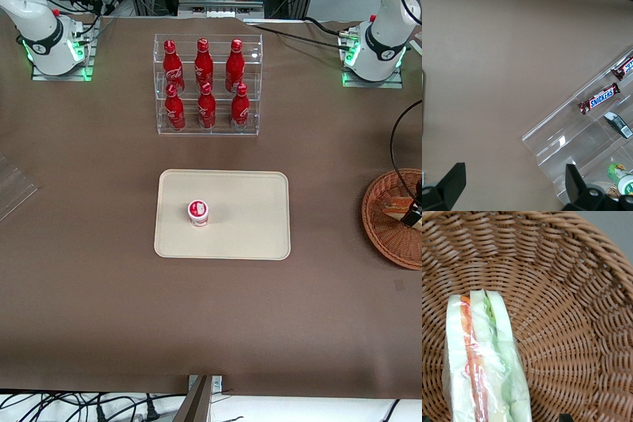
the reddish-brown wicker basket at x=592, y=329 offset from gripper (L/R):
right: 9.7 centimetres
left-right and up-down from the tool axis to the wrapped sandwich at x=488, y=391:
left: 0.1 centimetres, up: 2.5 centimetres
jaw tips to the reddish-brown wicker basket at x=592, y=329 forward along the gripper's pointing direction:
6.6 centimetres
